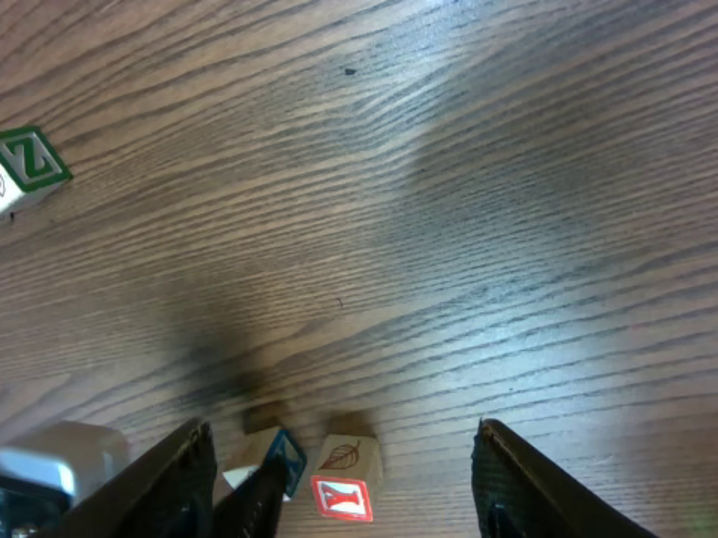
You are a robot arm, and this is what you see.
Not the pixel distance, the real one: how far is pixel (x=640, y=461) from pixel (x=83, y=413)?
[A] 33.4 centimeters [B] 62.1 centimeters
[A]
Not the pixel distance, the real one: how far is pixel (x=708, y=328) from pixel (x=112, y=447)?
[A] 43.9 centimeters [B] 23.0 centimeters
[B]
Not the pixel distance, the real one: how far is pixel (x=540, y=360) from pixel (x=142, y=465)?
[A] 93.6 centimeters [B] 54.9 centimeters [C] 32.2 centimeters [D] 18.9 centimeters
[D]
Guess how far pixel (x=708, y=328) is from the lens.
[A] 13.3 centimeters [B] 19.6 centimeters [C] 42.7 centimeters [D] 28.9 centimeters
[B]
Pixel (x=112, y=447) or pixel (x=320, y=121), farther from camera?
[A] pixel (x=320, y=121) [B] pixel (x=112, y=447)
[A]
quick q: pixel (x=640, y=461) under 30 centimeters from the cam?
[A] No [B] Yes
[B]
